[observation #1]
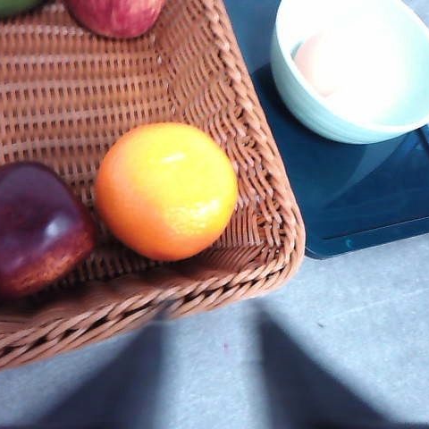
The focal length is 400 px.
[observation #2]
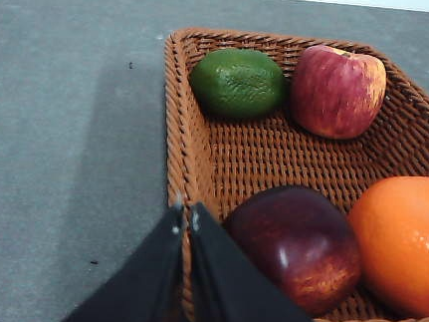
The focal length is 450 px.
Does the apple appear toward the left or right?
Right
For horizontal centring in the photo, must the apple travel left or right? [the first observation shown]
Right
